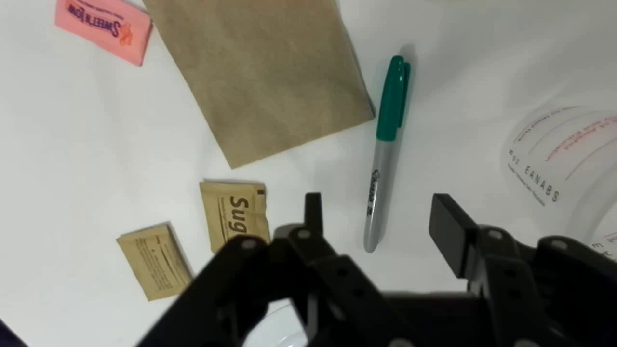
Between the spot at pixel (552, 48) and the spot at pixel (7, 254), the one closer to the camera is the spot at pixel (552, 48).
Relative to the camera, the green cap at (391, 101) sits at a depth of 0.216 m.
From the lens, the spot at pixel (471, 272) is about 0.122 m away.
